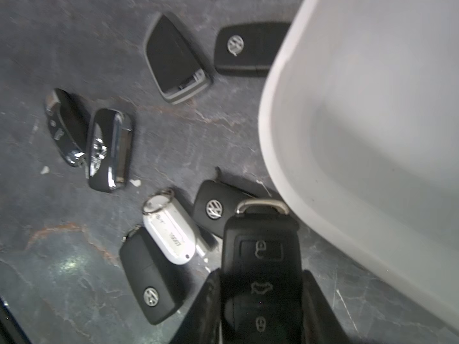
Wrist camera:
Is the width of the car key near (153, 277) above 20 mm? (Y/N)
Y
